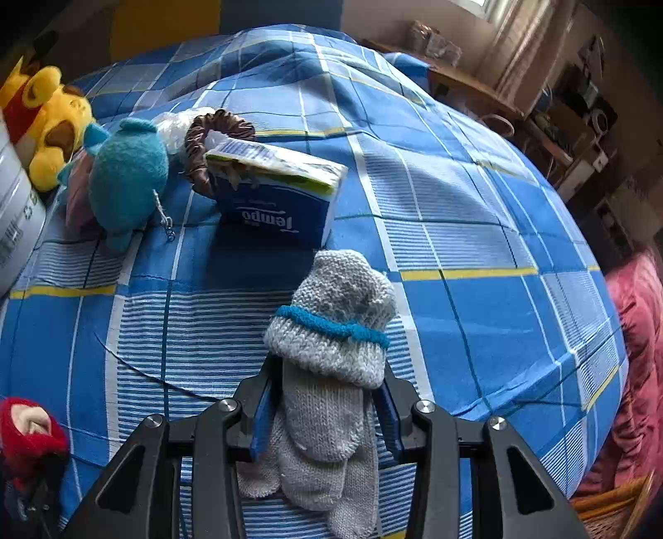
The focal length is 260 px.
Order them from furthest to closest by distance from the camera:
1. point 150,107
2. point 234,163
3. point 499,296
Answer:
point 150,107, point 499,296, point 234,163

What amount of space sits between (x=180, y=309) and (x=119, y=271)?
58 millimetres

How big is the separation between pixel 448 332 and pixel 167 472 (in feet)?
0.51

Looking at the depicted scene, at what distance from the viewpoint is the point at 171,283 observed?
0.424 feet

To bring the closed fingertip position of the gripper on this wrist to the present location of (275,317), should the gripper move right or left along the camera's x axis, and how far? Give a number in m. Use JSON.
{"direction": "left", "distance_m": 0.020}

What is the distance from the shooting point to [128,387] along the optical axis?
9.7cm

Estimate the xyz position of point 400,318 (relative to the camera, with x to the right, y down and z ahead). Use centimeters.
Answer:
(4.3, 1.7, 14.2)

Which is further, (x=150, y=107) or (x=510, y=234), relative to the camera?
(x=150, y=107)

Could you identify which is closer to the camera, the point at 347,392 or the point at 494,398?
the point at 347,392

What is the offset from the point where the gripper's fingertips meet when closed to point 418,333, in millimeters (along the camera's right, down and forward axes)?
(52, -11, 10)

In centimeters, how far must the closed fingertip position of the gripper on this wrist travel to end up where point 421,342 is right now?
5.4

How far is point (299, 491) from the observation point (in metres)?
0.08

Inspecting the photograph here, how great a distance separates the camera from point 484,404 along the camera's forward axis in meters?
0.12

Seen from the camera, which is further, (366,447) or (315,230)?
(315,230)

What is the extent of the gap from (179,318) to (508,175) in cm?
40.5

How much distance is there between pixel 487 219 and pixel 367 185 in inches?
4.76

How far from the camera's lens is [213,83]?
269mm

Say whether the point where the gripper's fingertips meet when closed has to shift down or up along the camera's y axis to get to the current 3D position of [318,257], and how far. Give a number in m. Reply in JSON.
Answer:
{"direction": "up", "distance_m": 0.049}

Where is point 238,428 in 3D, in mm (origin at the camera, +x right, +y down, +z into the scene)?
(-28, 44, 70)

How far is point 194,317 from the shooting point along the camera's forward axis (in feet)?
0.41

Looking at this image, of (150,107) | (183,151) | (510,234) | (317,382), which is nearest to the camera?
(317,382)

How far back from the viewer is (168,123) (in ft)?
0.47

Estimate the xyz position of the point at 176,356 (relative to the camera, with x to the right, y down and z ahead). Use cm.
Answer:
(-7.7, 3.4, 11.2)

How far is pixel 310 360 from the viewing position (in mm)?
83

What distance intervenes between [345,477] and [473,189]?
10.43 inches

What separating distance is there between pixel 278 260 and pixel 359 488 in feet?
0.41

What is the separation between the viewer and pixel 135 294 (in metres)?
0.12
